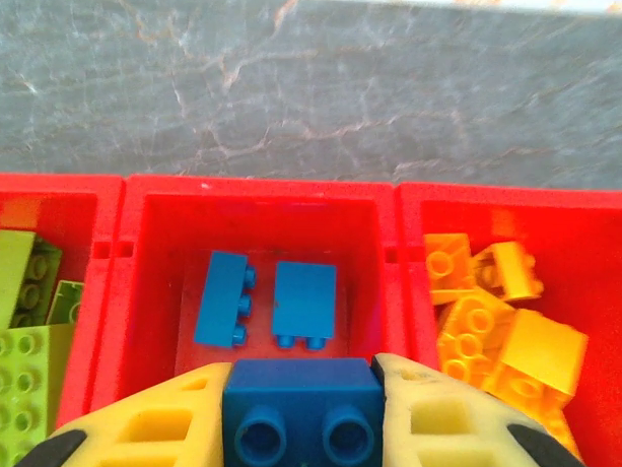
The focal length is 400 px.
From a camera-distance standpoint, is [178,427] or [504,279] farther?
[504,279]

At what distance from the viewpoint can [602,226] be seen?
0.649ft

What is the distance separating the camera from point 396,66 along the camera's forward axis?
304mm

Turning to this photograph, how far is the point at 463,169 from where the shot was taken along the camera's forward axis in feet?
0.916

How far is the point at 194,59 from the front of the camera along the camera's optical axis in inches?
11.45

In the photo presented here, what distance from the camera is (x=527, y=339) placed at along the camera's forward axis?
7.96 inches

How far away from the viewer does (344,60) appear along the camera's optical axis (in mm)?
302

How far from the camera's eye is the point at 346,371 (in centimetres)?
8.3

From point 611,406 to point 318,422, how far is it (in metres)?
0.192

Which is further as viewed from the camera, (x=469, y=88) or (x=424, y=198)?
(x=469, y=88)

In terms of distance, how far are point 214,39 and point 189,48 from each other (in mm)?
20

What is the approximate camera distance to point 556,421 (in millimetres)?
205

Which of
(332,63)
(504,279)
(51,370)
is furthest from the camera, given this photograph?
(332,63)

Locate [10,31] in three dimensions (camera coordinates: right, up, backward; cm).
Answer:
(-22.0, 14.8, -28.6)

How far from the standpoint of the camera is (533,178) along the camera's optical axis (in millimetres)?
281

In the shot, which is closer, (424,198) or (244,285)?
(424,198)

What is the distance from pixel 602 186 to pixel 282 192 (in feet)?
0.800

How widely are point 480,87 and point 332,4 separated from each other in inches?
5.30

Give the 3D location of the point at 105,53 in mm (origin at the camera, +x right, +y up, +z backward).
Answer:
(-151, 132, -286)

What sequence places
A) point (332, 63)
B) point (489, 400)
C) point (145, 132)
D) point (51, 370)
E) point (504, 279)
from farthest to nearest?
point (332, 63)
point (145, 132)
point (504, 279)
point (51, 370)
point (489, 400)

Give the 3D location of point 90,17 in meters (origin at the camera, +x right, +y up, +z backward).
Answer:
(-0.167, 0.163, -0.296)

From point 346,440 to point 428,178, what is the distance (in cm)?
22.6

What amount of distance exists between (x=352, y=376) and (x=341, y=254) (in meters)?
0.148
